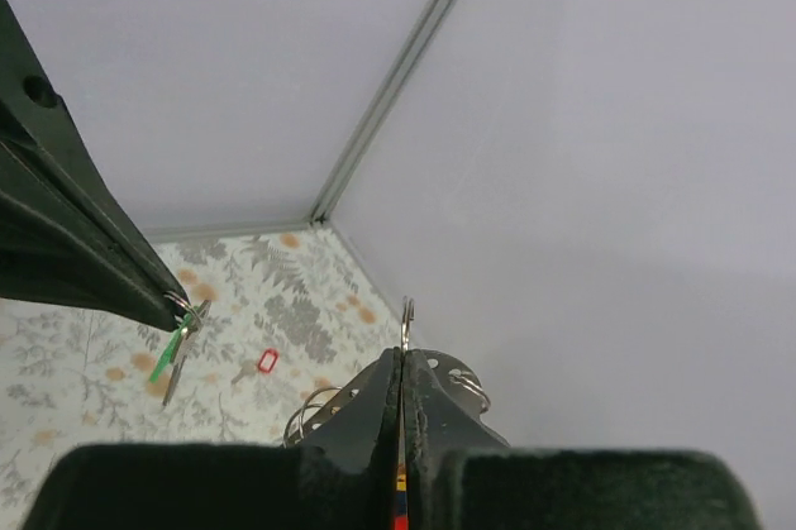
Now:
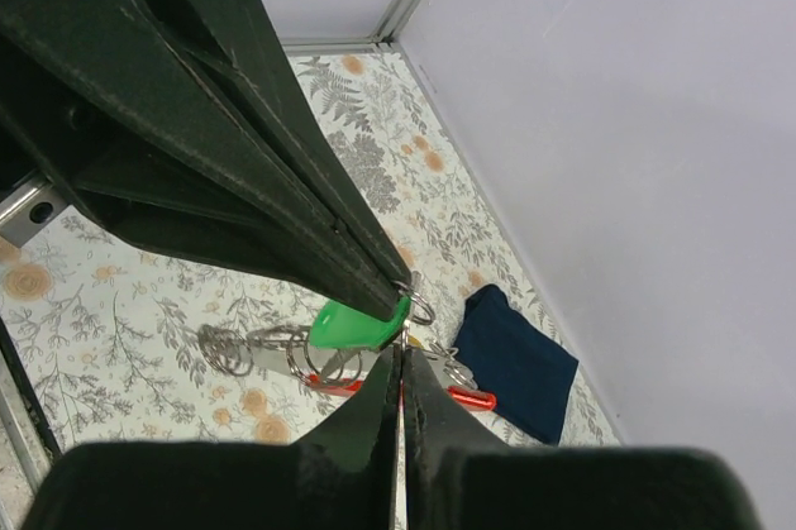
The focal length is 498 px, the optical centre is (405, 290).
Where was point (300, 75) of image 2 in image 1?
[242, 251]
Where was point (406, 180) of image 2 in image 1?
[342, 333]
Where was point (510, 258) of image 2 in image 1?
hidden
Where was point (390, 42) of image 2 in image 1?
[323, 220]
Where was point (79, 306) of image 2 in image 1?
[12, 472]
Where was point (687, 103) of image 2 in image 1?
[564, 246]
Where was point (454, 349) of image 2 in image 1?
hidden
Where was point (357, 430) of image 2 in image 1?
on the gripper
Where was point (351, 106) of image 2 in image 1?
[288, 274]
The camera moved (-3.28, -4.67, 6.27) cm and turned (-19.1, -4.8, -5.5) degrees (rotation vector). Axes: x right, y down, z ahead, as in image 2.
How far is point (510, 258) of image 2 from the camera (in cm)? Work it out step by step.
Same point in image 1: hidden, so can't triangulate
Depth ≈ 87.0 cm
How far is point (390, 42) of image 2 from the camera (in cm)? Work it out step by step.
Same point in image 1: (323, 220)
Lens distortion: small
Without the rotation = (323, 220) rotated by (19.1, 4.8, 5.5) degrees = (375, 30)
Parallax in x = 375 - 390 = -15 px
Pixels from centre = 375 - 405 = -30 px
Depth = (focal length × move right - pixels from centre × move ahead) / parallax = (498 × (-3.28) - (-30) × 6.27) / (-15) = (-1633.44 - (-188.1)) / (-15) = -1445.34 / (-15) = 96.4 cm
